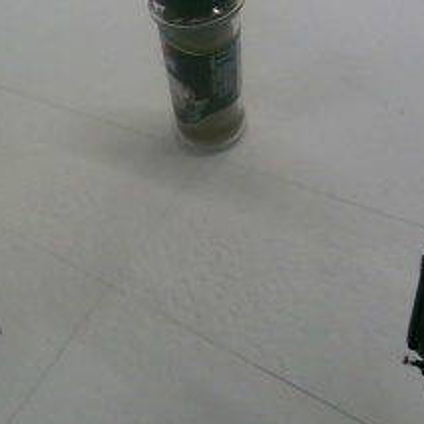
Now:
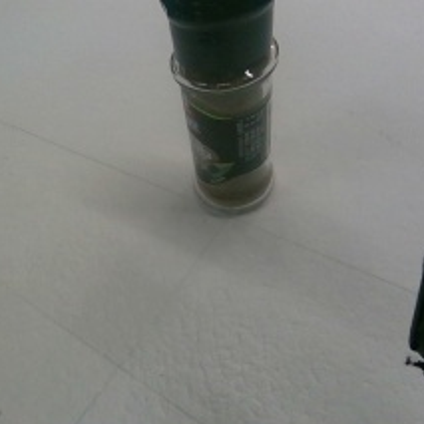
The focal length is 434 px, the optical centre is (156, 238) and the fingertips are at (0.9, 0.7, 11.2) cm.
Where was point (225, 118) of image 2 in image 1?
[199, 54]
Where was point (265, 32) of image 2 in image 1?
out of view
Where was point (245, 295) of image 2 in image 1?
[223, 220]
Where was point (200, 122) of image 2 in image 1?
[176, 60]
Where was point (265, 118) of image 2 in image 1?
[235, 56]
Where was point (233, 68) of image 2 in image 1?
[205, 5]
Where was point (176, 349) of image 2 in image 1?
[160, 268]
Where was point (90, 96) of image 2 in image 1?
[73, 56]
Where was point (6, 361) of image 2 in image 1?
[5, 289]
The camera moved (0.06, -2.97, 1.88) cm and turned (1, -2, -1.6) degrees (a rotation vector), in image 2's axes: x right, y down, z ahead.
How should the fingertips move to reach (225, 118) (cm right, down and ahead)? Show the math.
Same point in image 1: (199, 54)
Lens distortion: small
Corrected for the turn = (199, 54) rotated by (-1, 2, 1.6) degrees = (219, 64)
Disparity in y = 64 − 118 = -54 px
Pixels from centre = 64 − 238 = -174 px
Depth = (focal length × move down − pixels from centre × move ahead) / disparity = (434 × (-2.97) − (-174) × 1.88) / (-54) = (-1288.98 − (-327.12)) / (-54) = -961.86 / (-54) = 17.8 cm
Right of the camera = (x − centre x) × depth / focal length = (225 − 156) × 17.8 / 434 = 2.8 cm
Down from the camera = (y − centre y) × depth / focal length = (118 − 238) × 17.8 / 434 = -4.9 cm
From the fingertips = (right, down, depth) − fingertips = (2.8, -4.9, 17.8) − (0.9, 0.7, 11.2) = (1.9, -5.6, 6.6) cm
Between the fingers? no
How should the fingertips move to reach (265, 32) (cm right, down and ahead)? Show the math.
Same point in image 1: out of view, so can't triangulate
Depth ≈ 15.2 cm
Right of the camera = (x − centre x) × depth / focal length = (265 − 156) × 15.2 / 434 = 3.8 cm
Down from the camera = (y − centre y) × depth / focal length = (32 − 238) × 15.2 / 434 = -7.2 cm
From the fingertips = (right, down, depth) − fingertips = (3.8, -7.2, 15.2) − (0.9, 0.7, 11.2) = (2.9, -7.9, 4.0) cm
Between the fingers? no
